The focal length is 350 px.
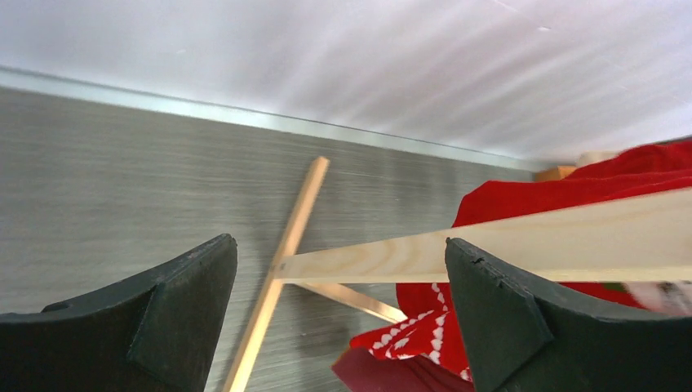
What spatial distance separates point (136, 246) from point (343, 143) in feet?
0.83

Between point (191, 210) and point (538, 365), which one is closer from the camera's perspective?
point (538, 365)

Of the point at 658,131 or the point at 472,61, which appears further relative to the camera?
the point at 658,131

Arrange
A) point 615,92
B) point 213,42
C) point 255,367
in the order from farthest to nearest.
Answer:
point 615,92, point 255,367, point 213,42

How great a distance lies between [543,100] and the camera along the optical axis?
0.43 m

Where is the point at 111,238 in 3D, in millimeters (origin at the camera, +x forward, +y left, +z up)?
(302, 203, -34)

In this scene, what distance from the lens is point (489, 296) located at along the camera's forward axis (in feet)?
0.34

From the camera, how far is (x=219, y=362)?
32.6cm

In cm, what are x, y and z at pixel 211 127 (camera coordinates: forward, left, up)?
(36.5, 13.9, 7.3)

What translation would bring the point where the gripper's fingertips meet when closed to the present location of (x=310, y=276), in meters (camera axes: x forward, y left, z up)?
(0.143, 0.027, -0.047)

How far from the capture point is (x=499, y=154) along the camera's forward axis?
596mm

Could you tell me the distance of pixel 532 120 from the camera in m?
0.48

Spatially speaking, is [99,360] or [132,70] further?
[132,70]

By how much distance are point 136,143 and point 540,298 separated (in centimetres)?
35.2

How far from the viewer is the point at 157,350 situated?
0.09 metres

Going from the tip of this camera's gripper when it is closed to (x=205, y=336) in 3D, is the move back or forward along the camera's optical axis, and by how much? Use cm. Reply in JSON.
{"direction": "back", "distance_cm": 3.4}

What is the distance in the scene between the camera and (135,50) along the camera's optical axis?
29.1 cm

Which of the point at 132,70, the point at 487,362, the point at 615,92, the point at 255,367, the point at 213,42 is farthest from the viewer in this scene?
the point at 615,92

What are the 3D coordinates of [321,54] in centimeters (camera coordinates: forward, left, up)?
(31.7, 2.2, 13.0)

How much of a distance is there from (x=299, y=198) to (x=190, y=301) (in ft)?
0.97

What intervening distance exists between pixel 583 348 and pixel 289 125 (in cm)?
38.3

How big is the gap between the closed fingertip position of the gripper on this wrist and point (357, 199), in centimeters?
29.4

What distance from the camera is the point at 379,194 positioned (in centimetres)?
46.3

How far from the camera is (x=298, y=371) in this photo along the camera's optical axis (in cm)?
36.2

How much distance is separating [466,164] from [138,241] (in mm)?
463

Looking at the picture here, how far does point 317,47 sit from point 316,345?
0.30m

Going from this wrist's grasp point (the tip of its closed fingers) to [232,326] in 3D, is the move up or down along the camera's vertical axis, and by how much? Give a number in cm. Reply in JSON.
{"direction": "down", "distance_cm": 10.6}
